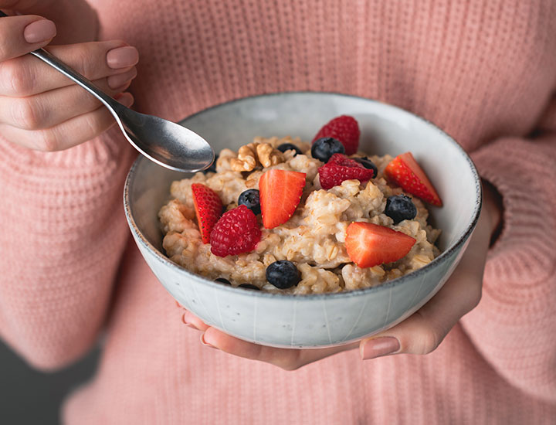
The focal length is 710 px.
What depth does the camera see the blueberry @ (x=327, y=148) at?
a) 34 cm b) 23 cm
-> a)
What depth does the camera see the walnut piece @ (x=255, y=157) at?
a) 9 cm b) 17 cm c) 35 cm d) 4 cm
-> c)
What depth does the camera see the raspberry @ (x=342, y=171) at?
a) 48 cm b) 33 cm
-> b)
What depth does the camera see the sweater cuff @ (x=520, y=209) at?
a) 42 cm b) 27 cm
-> a)
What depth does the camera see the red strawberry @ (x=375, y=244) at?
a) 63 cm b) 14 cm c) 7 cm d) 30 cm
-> d)
